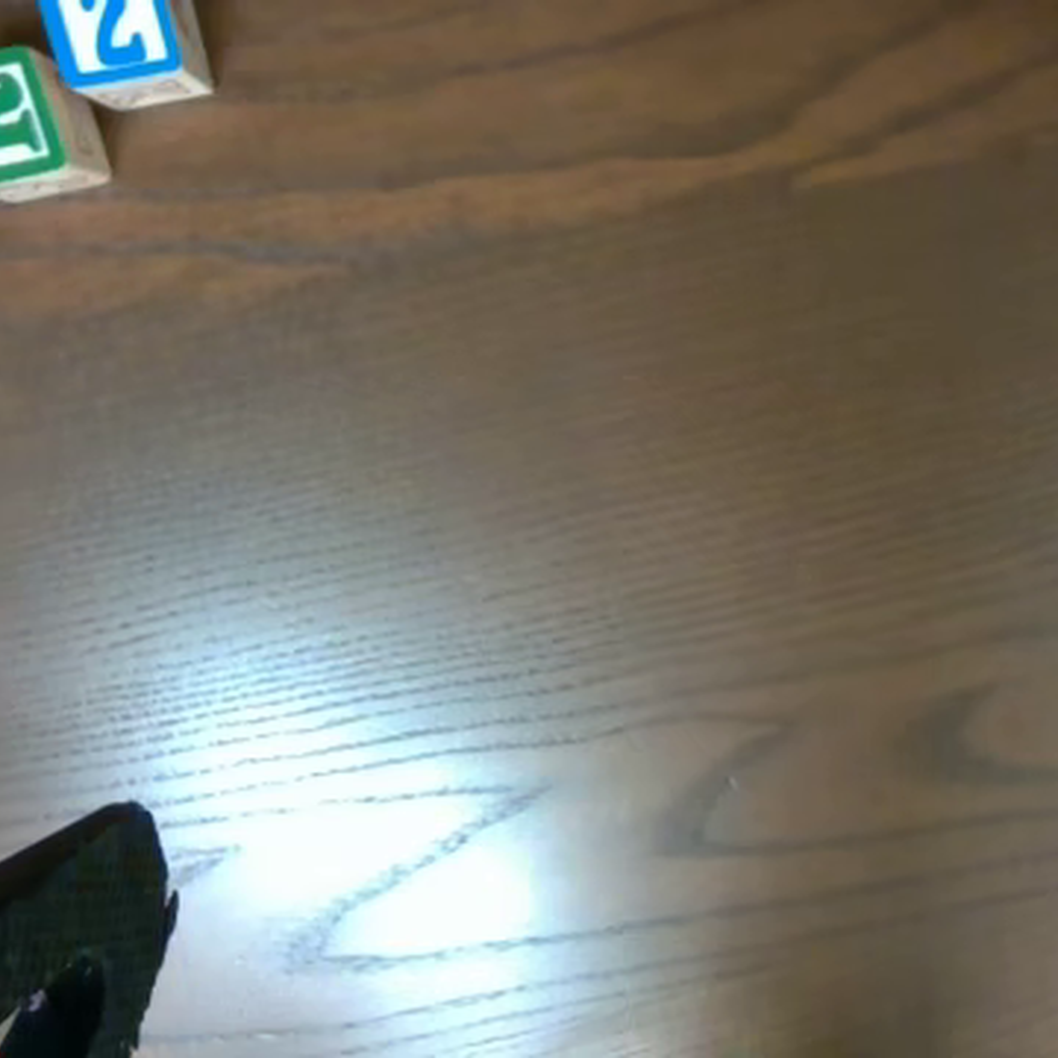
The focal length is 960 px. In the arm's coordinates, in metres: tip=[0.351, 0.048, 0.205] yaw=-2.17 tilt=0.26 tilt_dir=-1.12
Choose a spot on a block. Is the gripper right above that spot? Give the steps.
Block: pixel (13, 127)
Going straight down, the gripper lands at: (527, 500)
Offset right in the picture: about -0.129 m
Offset up in the picture: about 0.102 m
Picture right, in the arm's axes = (cos(yaw), sin(yaw)) = (cos(-2.17), sin(-2.17)) = (-0.564, -0.826)
Picture up, in the arm's axes = (-sin(yaw), cos(yaw)) = (0.826, -0.564)
Move = offset right * picture right + offset up * picture up = -0.129 * (-0.564, -0.826) + 0.102 * (0.826, -0.564) = (0.157, 0.049) m
New position = tip + move = (0.351, 0.048) + (0.157, 0.049) = (0.508, 0.097) m
Distance to move = sqrt(0.157^2 + 0.049^2) = 0.164 m
Lined up (within 0.02 m)? 0.164 >= 0.02, so no
